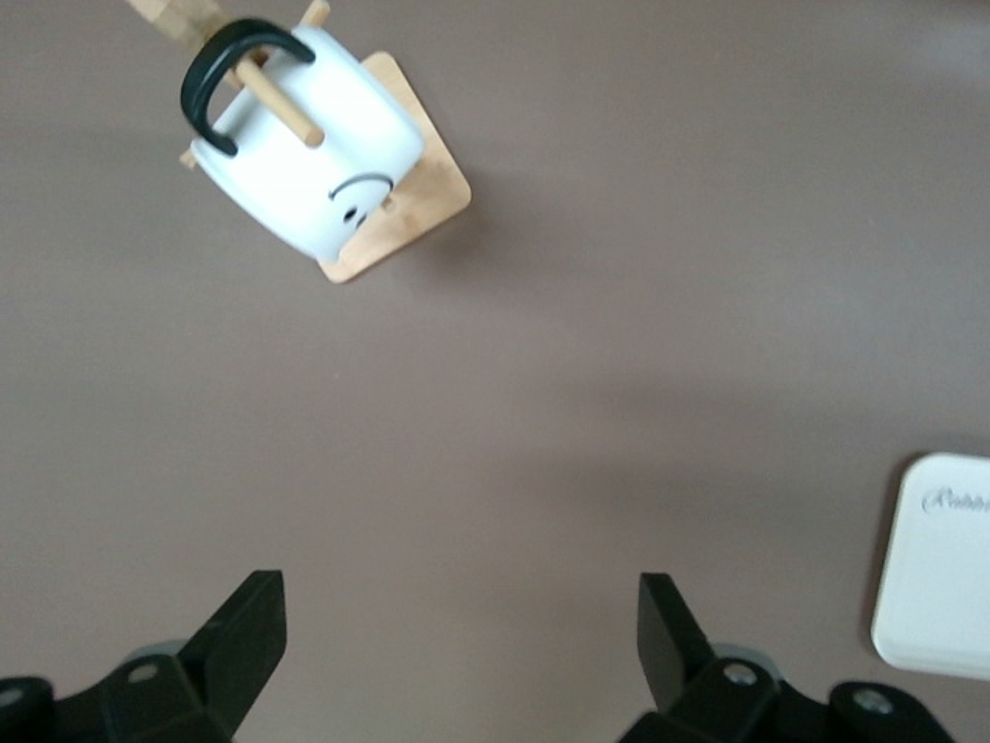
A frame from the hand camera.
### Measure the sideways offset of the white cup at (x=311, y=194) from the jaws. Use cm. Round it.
Approximately 8 cm left.

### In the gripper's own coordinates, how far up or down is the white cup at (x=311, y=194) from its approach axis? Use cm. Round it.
You'd move 14 cm up.

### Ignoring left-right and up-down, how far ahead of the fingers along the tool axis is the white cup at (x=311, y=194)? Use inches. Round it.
6 in.

